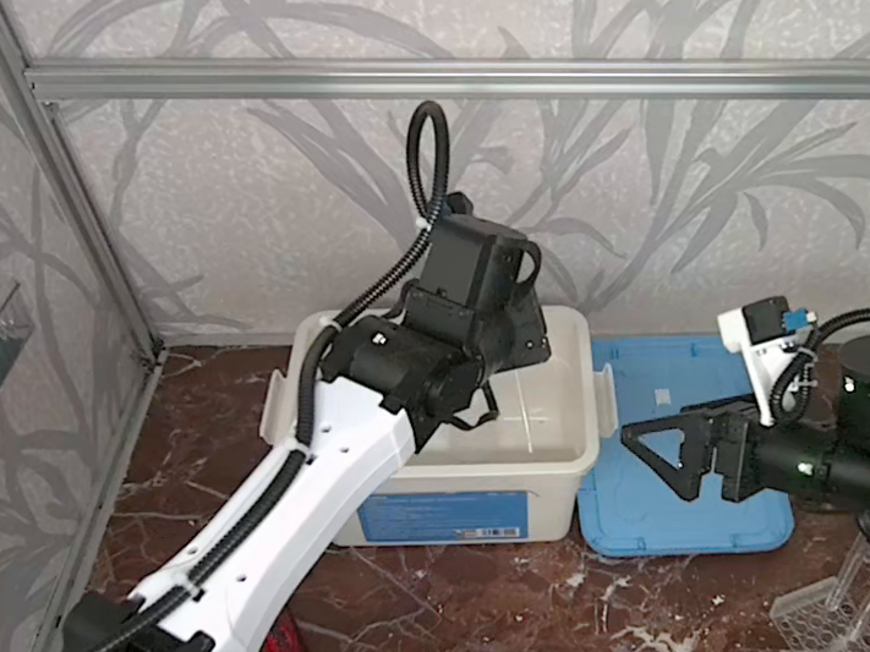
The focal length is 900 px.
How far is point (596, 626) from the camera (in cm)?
96.8
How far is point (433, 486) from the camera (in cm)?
92.7
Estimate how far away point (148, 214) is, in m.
1.12
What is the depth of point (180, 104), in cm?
100.4
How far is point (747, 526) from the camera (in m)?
1.05
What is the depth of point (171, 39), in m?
0.95
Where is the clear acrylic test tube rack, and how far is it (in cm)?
(849, 634), 93.8 cm
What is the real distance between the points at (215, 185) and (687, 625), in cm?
75.3
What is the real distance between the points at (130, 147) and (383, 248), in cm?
31.4
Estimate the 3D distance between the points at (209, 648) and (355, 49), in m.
0.72
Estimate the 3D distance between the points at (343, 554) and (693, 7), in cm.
70.1
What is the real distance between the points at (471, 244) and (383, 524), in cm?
46.6
